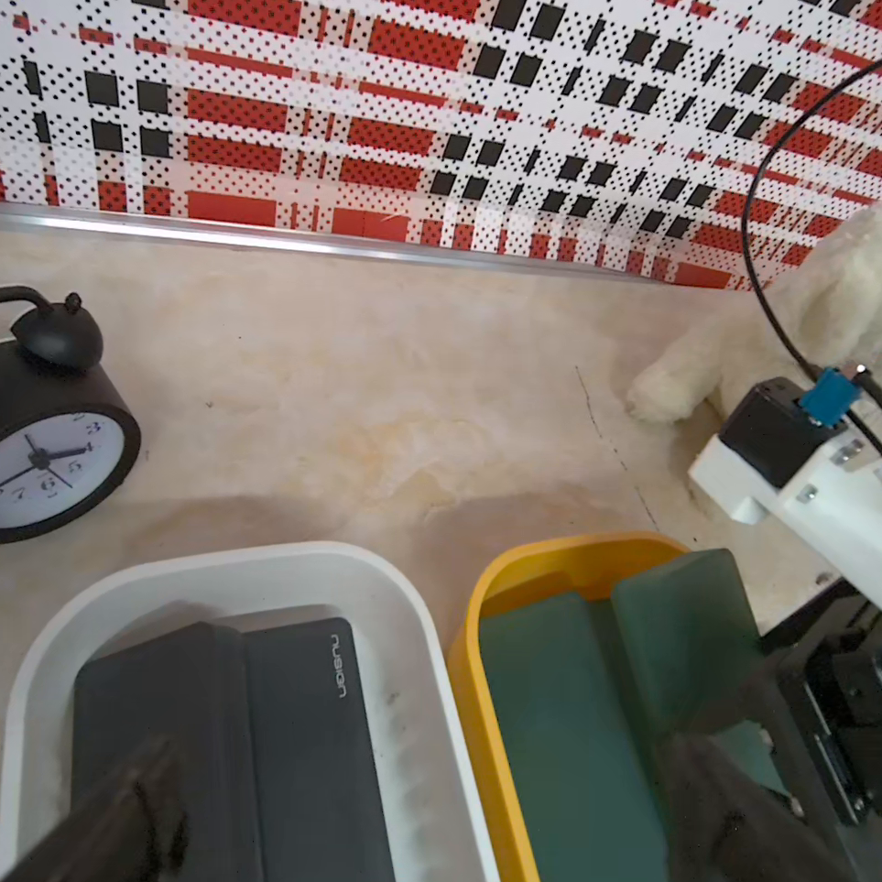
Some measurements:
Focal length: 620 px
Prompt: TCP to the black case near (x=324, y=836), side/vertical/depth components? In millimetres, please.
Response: Travel 40 millimetres to the left, 169 millimetres down and 93 millimetres forward.

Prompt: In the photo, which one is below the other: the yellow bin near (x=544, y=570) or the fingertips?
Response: The fingertips appear below the yellow bin near (x=544, y=570) in the photo.

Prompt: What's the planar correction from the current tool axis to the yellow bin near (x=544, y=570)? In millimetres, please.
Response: To line the gripper up with the yellow bin near (x=544, y=570) in its own frame, it should move 65 millimetres to the right and 125 millimetres down.

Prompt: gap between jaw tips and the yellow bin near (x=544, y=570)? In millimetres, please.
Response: Something like 243 millimetres.

